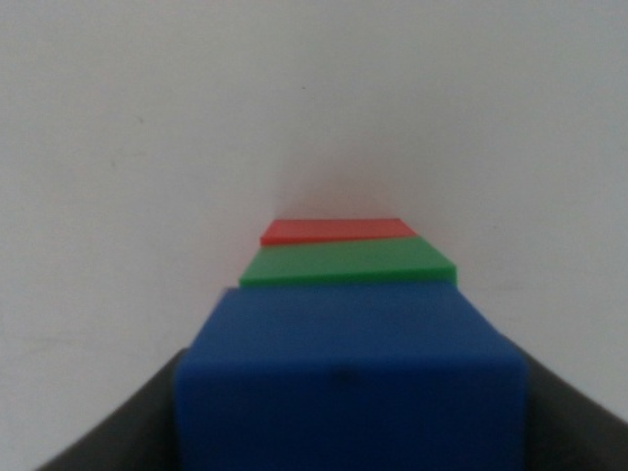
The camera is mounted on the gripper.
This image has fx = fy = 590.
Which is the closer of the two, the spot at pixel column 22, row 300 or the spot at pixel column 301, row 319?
The spot at pixel column 301, row 319

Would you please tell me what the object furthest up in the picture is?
It is a red block, partly hidden by the one in front of it.

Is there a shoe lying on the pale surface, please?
No, there is no shoe in view.

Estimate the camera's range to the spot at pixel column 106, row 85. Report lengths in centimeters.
About 22.6 cm

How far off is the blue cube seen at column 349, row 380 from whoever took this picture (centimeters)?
About 9.3 cm

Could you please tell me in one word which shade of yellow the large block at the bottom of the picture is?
Blue

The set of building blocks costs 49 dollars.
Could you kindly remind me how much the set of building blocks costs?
49 dollars

